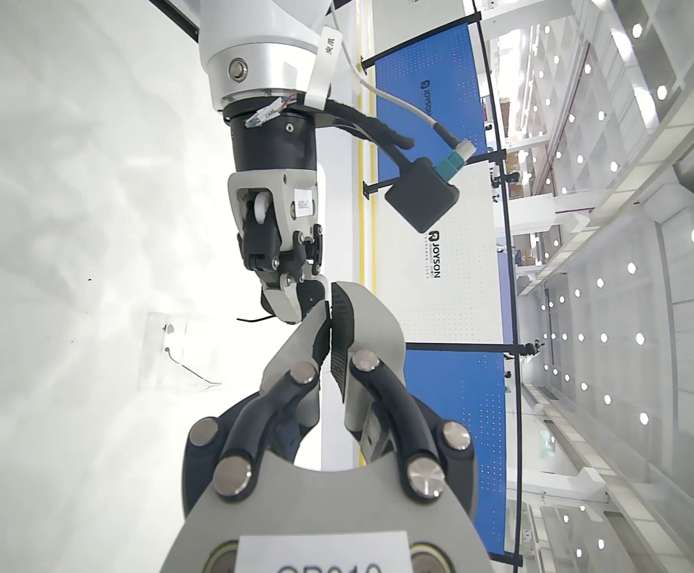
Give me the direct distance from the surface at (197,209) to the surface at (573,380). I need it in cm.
834.7
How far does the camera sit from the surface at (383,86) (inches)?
88.1
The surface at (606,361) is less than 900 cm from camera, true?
Yes.
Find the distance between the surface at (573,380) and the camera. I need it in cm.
590.0
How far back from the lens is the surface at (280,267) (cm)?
18.9
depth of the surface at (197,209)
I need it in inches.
14.2
